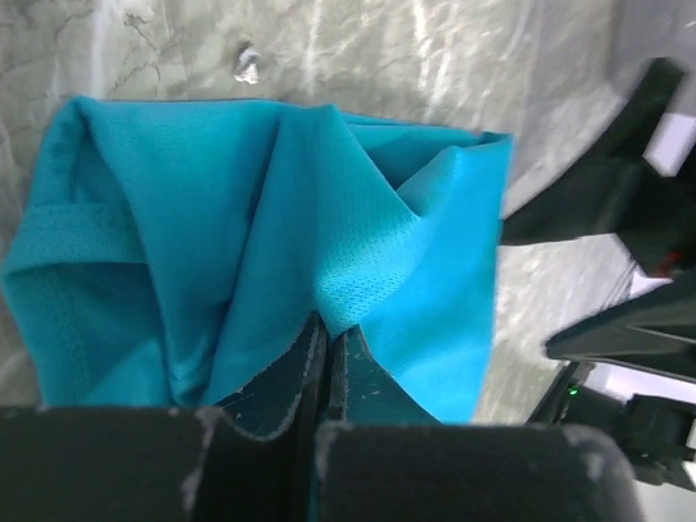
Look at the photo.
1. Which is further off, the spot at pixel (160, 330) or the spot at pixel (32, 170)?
The spot at pixel (160, 330).
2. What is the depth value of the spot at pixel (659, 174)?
Close to 25.5cm.
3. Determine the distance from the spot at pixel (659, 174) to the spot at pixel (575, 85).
Close to 14.0cm.
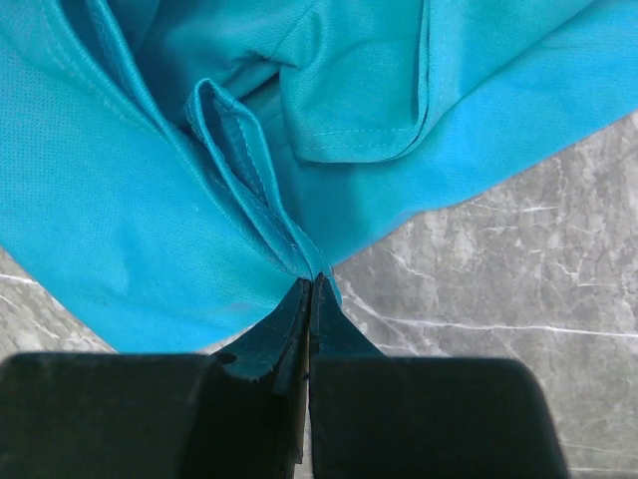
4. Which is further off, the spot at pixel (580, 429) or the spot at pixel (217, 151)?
The spot at pixel (580, 429).
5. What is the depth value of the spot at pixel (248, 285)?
Close to 18.5cm.
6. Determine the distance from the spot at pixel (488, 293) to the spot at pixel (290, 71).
Close to 16.2cm.
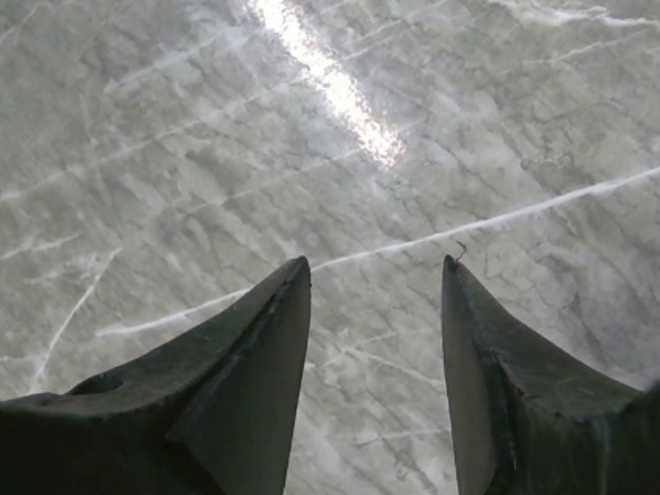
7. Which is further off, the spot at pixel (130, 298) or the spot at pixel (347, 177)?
The spot at pixel (130, 298).
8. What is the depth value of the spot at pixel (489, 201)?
Close to 21.8cm.
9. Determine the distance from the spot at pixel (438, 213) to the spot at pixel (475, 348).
Close to 14.0cm.
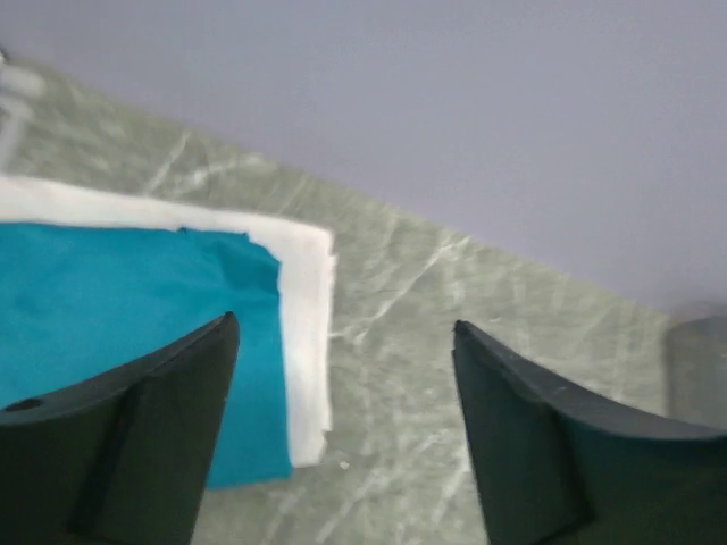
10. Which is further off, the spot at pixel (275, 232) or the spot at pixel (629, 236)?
The spot at pixel (629, 236).
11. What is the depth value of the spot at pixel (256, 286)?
Close to 37.2cm.
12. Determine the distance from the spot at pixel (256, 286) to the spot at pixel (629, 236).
Close to 41.2cm.
